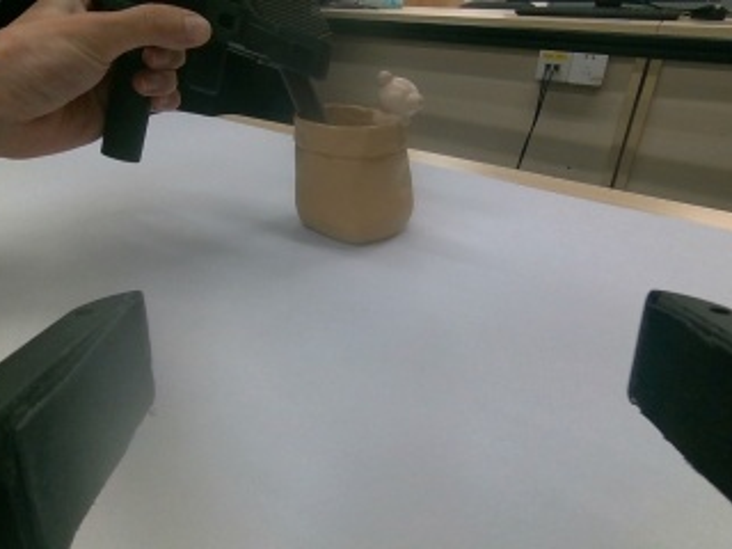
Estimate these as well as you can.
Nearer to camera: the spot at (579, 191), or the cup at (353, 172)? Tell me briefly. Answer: the cup at (353, 172)
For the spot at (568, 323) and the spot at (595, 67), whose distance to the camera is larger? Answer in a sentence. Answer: That's the spot at (595, 67).
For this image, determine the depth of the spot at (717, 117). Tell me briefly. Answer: 124.5 centimeters.
